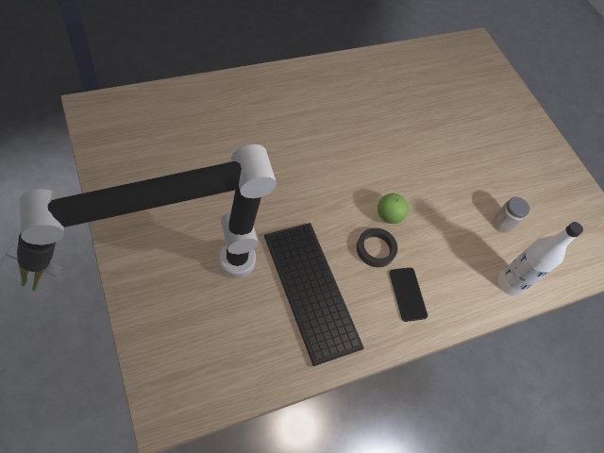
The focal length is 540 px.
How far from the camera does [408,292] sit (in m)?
1.367

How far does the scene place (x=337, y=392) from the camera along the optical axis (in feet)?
6.962

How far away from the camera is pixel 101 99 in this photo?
154.3 cm

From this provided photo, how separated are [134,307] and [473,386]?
5.029 ft

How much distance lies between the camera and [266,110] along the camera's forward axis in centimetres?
161.0

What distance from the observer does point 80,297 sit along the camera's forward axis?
85.17 inches

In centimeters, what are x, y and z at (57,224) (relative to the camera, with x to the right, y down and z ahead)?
(-43.6, -0.4, 95.3)

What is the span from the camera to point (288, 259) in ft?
4.447

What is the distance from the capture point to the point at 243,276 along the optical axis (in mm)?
1319

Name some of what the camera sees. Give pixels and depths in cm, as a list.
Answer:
- bottle (537, 260): 126.5 cm
- jar (511, 214): 144.3 cm
- keyboard (312, 294): 131.6 cm

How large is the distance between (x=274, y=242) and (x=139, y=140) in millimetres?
488

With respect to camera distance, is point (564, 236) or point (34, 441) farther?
point (34, 441)

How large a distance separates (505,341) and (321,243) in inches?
52.19

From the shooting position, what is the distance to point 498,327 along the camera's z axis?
1364mm

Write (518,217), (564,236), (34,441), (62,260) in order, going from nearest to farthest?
(564,236) → (518,217) → (34,441) → (62,260)

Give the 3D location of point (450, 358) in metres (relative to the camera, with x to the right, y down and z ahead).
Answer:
(0.627, 0.556, 2.260)

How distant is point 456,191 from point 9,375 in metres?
1.717

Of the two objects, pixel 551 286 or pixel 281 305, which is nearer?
pixel 281 305
